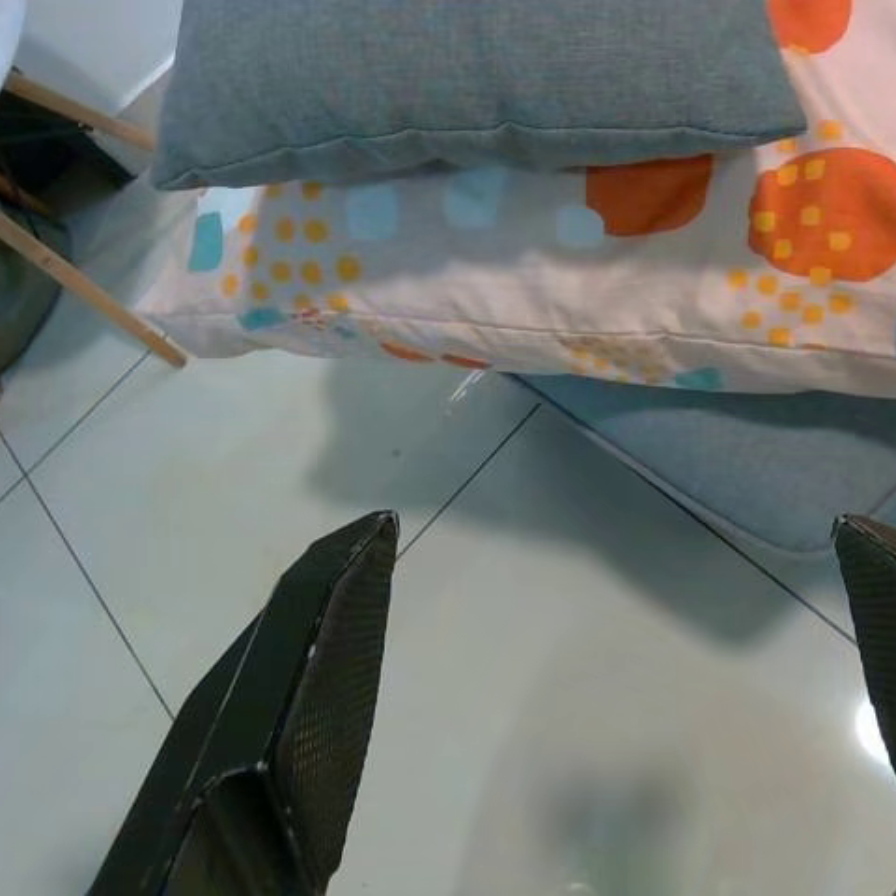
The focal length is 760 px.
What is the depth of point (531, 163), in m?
0.36
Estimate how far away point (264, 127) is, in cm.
34.3
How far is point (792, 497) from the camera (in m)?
0.43
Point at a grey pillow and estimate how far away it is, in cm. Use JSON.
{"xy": [475, 84], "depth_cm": 30.5}
